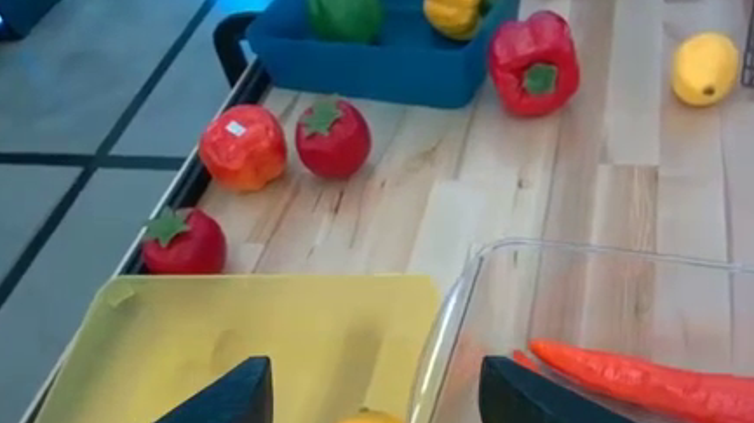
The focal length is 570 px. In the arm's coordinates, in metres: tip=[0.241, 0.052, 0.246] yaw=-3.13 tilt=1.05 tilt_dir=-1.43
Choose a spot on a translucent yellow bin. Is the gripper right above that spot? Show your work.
Translucent yellow bin: pixel (173, 328)
Where the gripper would land: below the picture
Offset right in the picture: about -0.193 m
Offset up in the picture: about 0.210 m
Picture right, in the arm's axes = (cos(yaw), sin(yaw)) = (cos(-3.13), sin(-3.13)) = (-1.000, -0.012)
Picture up, in the arm's axes = (-sin(yaw), cos(yaw)) = (0.012, -1.000)
Move = offset right * picture right + offset up * picture up = -0.193 * (-1.000, -0.012) + 0.210 * (0.012, -1.000) = (0.196, -0.208) m
Goal = tip + move = (0.241, 0.052) + (0.196, -0.208) = (0.437, -0.156) m
Length of the move = sqrt(0.196^2 + (-0.208)^2) = 0.286 m
Lined up (within 0.02 m)? 0.286 >= 0.02, so no
